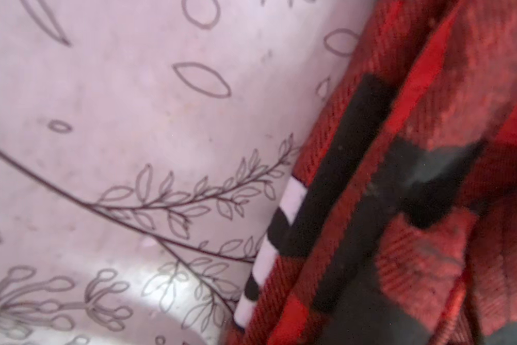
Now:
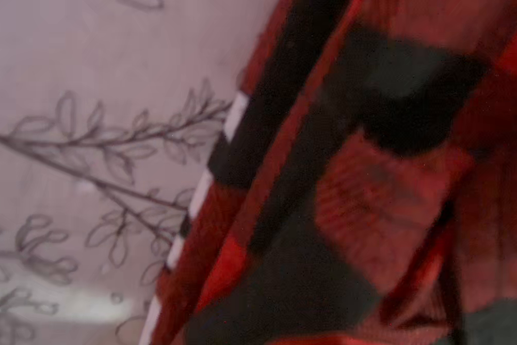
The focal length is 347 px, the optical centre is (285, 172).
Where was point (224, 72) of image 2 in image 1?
[270, 143]
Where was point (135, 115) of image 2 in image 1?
[198, 181]
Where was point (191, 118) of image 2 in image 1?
[241, 180]
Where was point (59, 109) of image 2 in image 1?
[138, 179]
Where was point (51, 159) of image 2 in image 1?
[126, 220]
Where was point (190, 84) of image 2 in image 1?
[243, 154]
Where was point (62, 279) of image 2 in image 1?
[117, 325]
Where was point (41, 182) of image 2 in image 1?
[114, 241]
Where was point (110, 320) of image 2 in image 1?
out of view
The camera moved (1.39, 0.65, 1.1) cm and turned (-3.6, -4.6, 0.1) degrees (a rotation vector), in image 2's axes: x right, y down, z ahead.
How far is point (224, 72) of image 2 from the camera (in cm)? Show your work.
In image 1: (270, 143)
Lens distortion: small, but non-square pixels can throw off triangulation
Depth by eye ≈ 6.3 cm
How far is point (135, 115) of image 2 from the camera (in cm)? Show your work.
In image 1: (198, 181)
Lens distortion: small
Without the rotation = (198, 181) rotated by (3.6, 4.6, -0.1) degrees = (227, 159)
Shift in x = 227 - 135 = 92 px
Pixels from centre = 227 - 285 = -58 px
Depth = (focal length × move right - pixels from centre × move ahead) / shift = (347 × 1.39 - (-58) × 1.1) / 92 = (482.33 - (-63.8)) / 92 = 546.13 / 92 = 5.9 cm
